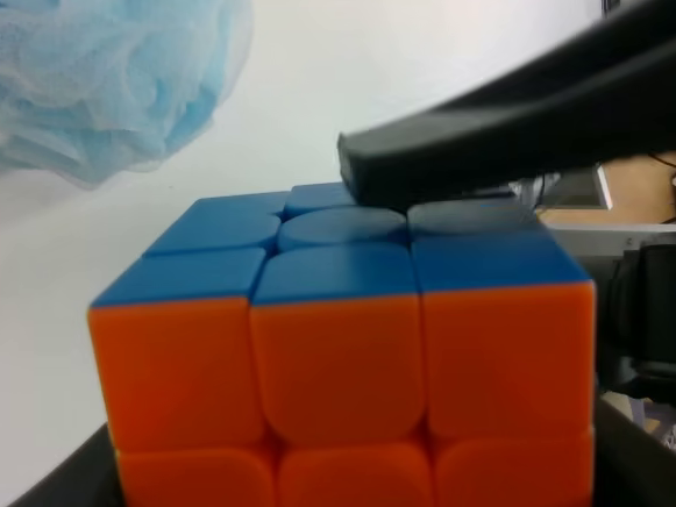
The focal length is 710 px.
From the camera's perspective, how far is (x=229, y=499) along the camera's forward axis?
0.08 meters

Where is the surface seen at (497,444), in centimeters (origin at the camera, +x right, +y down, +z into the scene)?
(1.7, 2.0, 7.6)

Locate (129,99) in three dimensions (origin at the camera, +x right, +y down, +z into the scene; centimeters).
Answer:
(-7.9, -5.9, 27.2)

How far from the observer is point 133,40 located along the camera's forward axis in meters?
0.26

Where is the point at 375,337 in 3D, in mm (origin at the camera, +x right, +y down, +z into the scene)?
(4, 9, 73)

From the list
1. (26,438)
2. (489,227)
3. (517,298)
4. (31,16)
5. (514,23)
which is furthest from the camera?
(514,23)

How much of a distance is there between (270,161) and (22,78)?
221mm

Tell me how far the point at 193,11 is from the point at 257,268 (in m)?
0.22

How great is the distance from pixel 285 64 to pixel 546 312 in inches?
16.63

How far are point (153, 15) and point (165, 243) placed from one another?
196mm

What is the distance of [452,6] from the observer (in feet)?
1.98

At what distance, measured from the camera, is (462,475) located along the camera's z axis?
3.04 inches

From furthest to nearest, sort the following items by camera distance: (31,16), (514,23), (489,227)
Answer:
1. (514,23)
2. (31,16)
3. (489,227)

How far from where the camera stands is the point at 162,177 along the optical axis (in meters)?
0.41

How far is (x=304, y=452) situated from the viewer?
7.7 cm

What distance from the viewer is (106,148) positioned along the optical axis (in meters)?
0.29

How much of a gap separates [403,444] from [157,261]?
0.124 feet

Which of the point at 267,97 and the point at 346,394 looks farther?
the point at 267,97

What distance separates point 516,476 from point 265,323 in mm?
32

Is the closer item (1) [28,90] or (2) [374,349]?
(2) [374,349]

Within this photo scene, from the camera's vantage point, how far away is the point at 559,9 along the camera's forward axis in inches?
29.18

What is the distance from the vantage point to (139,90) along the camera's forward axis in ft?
0.90
